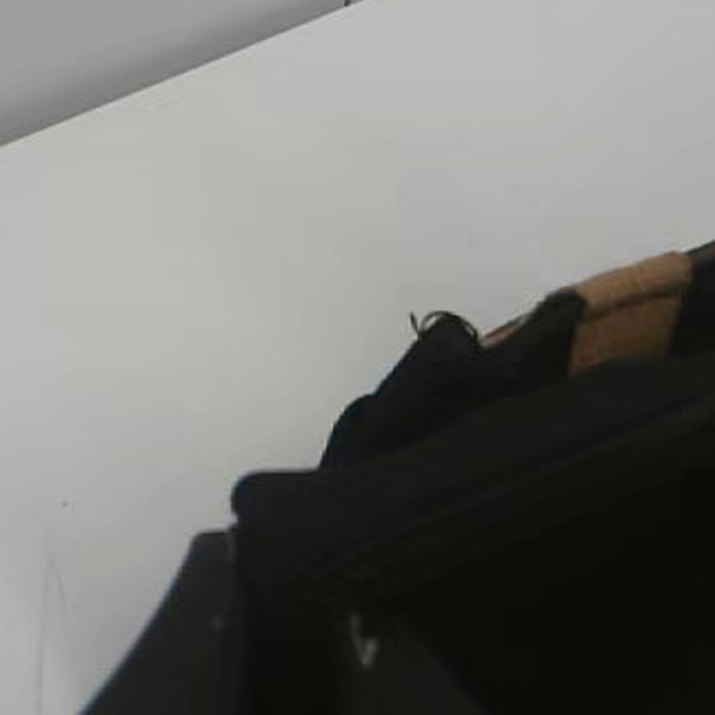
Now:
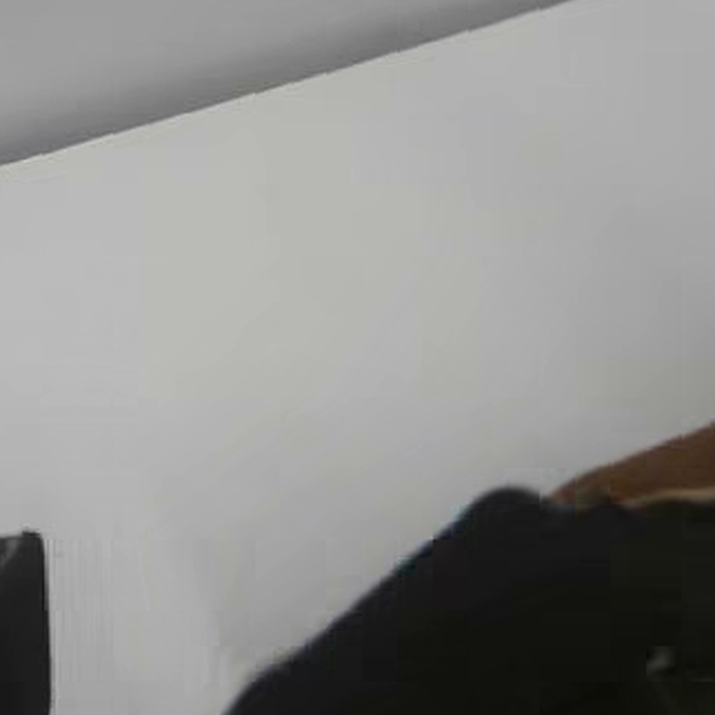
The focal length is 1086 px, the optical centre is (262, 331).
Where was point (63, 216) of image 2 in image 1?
out of view
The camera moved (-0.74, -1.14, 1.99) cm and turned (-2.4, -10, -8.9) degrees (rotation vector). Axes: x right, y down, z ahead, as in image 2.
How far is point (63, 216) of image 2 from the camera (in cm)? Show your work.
Match in image 1: out of view, so can't triangulate
Estimated depth ≈ 45.5 cm
